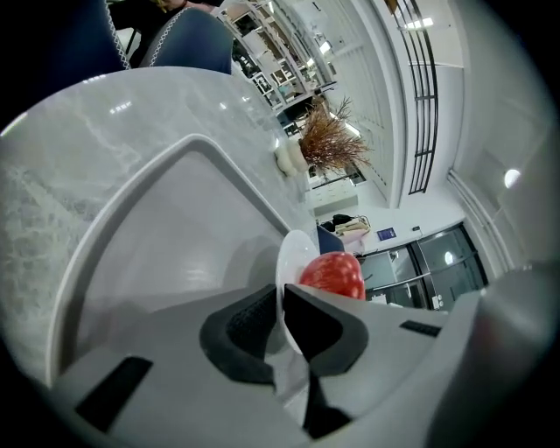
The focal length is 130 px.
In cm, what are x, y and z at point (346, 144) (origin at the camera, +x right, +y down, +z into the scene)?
(17.6, -20.8, 29.8)

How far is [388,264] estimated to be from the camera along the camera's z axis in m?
2.656

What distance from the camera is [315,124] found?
11.17 inches

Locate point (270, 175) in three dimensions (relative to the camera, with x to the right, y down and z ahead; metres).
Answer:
(-0.020, -0.115, 0.305)

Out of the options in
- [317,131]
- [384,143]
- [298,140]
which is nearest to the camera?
[317,131]

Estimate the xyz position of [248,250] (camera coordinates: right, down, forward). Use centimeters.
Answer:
(-3.5, 3.2, 14.9)

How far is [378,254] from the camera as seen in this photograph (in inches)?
114.76

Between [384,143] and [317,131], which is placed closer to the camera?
[317,131]

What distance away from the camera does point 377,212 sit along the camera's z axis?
3.164 metres

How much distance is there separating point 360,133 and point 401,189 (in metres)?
2.025

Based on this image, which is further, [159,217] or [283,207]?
[283,207]

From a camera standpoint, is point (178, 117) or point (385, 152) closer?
point (178, 117)

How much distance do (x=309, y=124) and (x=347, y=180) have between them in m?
4.153

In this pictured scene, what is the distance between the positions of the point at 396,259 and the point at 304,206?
12.113 feet

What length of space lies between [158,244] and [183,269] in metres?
0.025

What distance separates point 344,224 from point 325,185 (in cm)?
163.9

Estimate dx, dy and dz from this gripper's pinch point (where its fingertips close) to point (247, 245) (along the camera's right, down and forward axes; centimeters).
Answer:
(-4.5, -2.8, 3.9)

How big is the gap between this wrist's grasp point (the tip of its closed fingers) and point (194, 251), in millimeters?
83

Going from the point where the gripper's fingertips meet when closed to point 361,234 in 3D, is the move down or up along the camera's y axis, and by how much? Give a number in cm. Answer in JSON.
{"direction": "down", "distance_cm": 19.6}

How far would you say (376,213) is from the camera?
3.170 metres

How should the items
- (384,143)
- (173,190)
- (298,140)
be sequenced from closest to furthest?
1. (173,190)
2. (298,140)
3. (384,143)

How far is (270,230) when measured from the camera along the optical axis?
0.201 metres

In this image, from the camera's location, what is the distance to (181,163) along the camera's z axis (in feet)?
0.314

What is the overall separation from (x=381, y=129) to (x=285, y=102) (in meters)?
2.272

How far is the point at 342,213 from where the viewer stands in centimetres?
374.3

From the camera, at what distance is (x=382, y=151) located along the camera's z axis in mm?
2476

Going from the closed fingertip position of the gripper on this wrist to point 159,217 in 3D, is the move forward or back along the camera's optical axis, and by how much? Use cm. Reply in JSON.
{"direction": "back", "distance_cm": 3.6}
